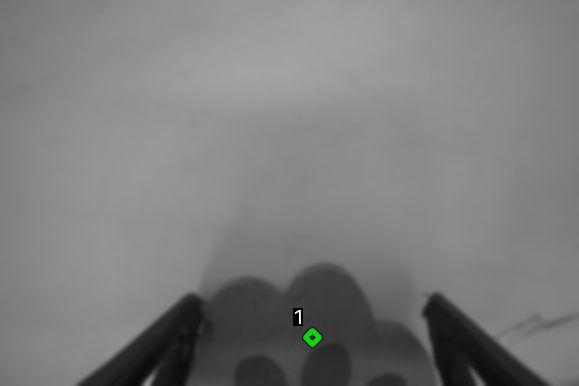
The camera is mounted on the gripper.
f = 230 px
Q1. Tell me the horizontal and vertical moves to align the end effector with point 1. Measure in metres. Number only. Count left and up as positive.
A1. [-0.001, -0.009]

